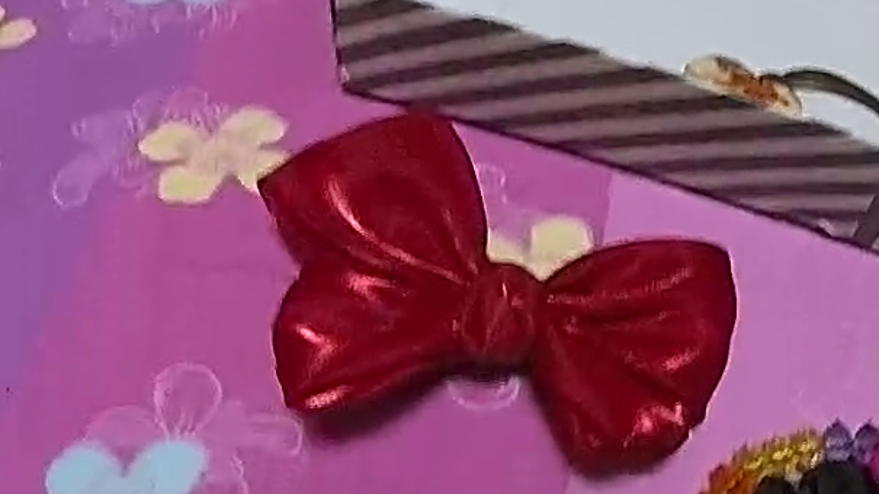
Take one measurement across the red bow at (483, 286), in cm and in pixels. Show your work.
Real size ≈ 10.0 cm
Opposite edges: (288, 247), (729, 337)
Size in pixels = sqrt((729 - 288)^2 + (337 - 247)^2) = 450 px
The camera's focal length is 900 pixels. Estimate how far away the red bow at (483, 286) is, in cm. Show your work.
Distance from the camera = focal length * real size / size in pixels = 900 * 10.0 / 450 = 20.0 cm
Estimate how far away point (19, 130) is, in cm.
22.6
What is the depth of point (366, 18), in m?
0.215
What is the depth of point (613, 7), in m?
0.270
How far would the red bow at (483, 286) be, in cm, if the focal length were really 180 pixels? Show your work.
Distance from the camera = focal length * real size / size in pixels = 180 * 10.0 / 450 = 4.0 cm
